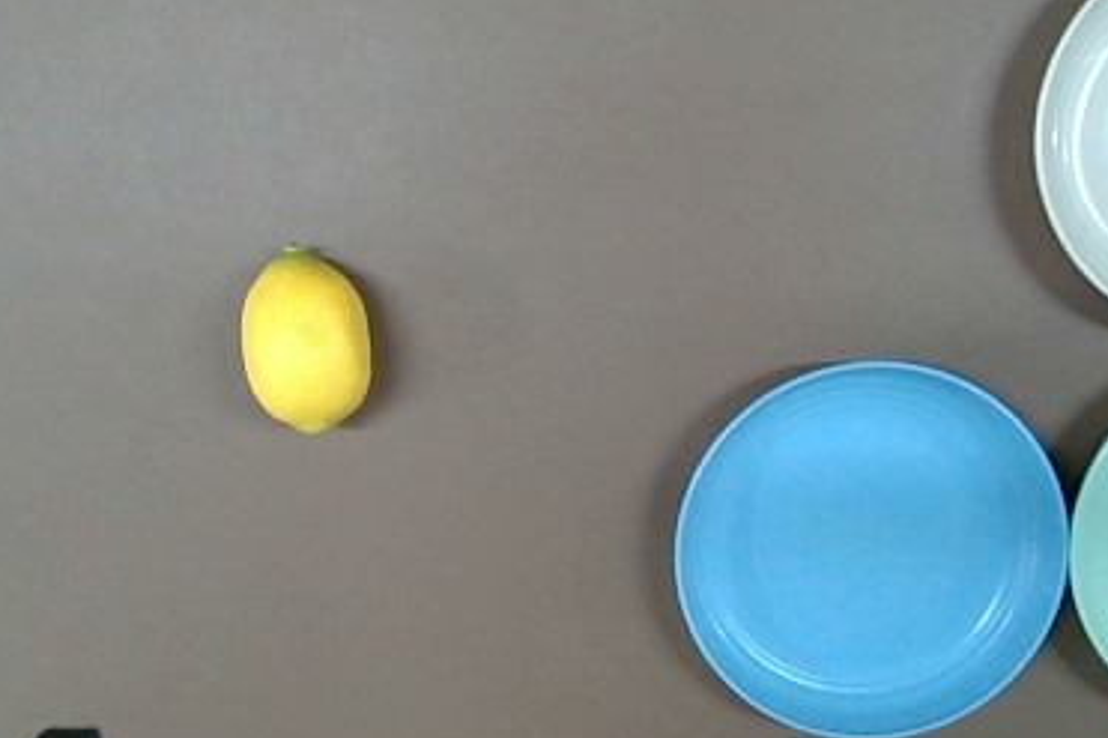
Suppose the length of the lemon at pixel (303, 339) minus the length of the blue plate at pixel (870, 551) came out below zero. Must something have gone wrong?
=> no
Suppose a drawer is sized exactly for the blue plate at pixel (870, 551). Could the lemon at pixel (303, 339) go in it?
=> yes
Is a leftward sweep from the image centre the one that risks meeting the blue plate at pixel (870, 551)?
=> no
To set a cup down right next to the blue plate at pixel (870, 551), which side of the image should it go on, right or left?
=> right
